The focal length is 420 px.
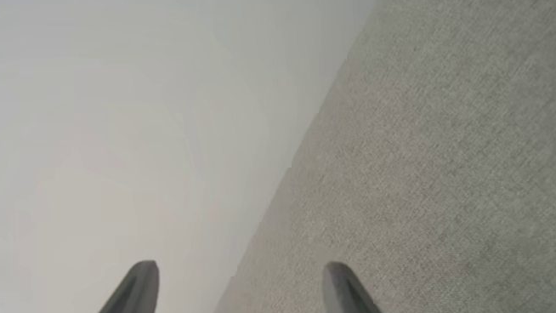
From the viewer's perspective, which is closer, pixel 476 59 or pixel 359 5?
pixel 476 59

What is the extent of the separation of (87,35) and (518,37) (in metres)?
0.428

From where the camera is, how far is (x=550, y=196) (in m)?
0.150

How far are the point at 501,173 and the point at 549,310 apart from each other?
0.054 metres

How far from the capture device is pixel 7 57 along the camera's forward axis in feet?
1.501

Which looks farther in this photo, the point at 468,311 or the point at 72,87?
the point at 72,87

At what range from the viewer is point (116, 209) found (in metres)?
0.570

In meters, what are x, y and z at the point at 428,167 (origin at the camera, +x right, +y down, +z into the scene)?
(0.071, 0.006, 0.211)

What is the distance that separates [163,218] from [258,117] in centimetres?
20.0

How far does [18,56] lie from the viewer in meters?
0.460

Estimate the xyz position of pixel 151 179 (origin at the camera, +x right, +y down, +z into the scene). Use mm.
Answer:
(-173, 31, 563)

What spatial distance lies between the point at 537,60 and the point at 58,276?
2.095 feet

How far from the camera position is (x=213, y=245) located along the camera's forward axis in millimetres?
637

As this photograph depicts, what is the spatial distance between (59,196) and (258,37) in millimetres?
334

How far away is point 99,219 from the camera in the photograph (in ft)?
1.869

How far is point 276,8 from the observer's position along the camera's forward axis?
1.635 ft

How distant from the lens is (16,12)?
44.2cm

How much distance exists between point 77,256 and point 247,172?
28.2 centimetres

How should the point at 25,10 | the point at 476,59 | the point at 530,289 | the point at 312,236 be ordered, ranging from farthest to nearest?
1. the point at 25,10
2. the point at 312,236
3. the point at 476,59
4. the point at 530,289

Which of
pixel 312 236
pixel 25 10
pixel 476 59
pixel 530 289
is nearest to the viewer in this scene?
pixel 530 289

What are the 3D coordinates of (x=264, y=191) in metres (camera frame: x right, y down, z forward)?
(-0.020, 0.052, 0.609)

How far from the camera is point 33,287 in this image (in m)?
0.592
